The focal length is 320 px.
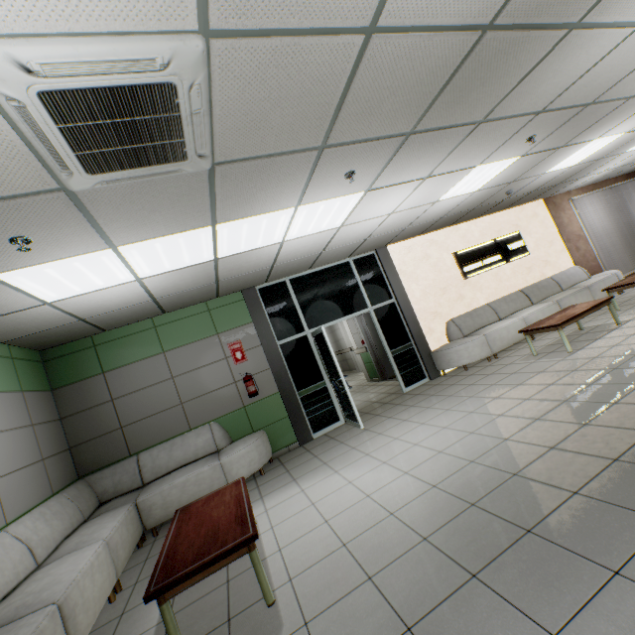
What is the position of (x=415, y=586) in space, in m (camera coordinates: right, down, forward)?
(0.62, 1.71, 2.02)

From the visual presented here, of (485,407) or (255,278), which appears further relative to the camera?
(255,278)

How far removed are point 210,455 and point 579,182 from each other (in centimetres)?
1195

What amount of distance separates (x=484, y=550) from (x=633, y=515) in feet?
2.92

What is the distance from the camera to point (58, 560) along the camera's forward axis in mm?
3182

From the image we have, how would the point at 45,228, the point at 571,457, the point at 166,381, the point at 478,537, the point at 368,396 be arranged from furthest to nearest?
the point at 368,396
the point at 166,381
the point at 571,457
the point at 45,228
the point at 478,537

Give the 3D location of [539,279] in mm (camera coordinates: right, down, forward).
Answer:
(6182, -1065, 8852)

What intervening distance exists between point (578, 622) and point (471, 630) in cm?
49

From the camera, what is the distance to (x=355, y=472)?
13.1 ft

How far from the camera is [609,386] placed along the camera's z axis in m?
3.62

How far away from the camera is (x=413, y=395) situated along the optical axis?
21.6 feet

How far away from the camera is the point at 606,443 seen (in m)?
2.67

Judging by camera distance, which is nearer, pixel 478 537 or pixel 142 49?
pixel 142 49

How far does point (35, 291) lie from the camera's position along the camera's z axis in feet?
11.0

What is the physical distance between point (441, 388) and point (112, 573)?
5589mm

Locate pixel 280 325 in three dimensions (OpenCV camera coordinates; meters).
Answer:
(-0.77, 0.18, 6.60)

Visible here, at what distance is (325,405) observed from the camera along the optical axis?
6.53 meters

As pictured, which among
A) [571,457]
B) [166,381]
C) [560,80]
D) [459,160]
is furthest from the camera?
[166,381]

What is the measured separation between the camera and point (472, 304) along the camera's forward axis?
26.3 feet

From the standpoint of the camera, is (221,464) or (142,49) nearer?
(142,49)

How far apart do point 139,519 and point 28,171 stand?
4.53 m

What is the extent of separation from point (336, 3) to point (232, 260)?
11.1ft

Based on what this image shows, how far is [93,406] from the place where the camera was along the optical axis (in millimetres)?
5379
